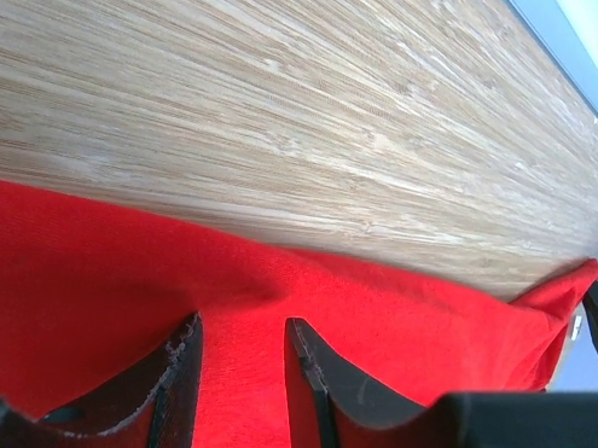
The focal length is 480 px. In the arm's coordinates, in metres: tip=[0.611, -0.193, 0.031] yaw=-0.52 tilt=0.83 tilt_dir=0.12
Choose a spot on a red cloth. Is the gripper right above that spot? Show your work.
Red cloth: pixel (16, 292)
Going straight down, the gripper lands at: (232, 316)
Offset right in the image ≈ -0.060 m
Offset up in the image ≈ 0.029 m
Image right, in the arm's axes = (cos(yaw), sin(yaw)) = (cos(-0.52), sin(-0.52)) = (0.868, -0.497)
Image up, in the arm's axes = (-sin(yaw), cos(yaw)) = (0.497, 0.868)
Move = offset right * image right + offset up * image up = -0.060 * (0.868, -0.497) + 0.029 * (0.497, 0.868) = (-0.038, 0.055) m
New position = tip + move = (0.611, -0.193) + (-0.038, 0.055) = (0.573, -0.138) m
Length of the move = sqrt((-0.038)^2 + 0.055^2) = 0.067 m
Lined up (within 0.02 m)? 0.067 >= 0.02, so no
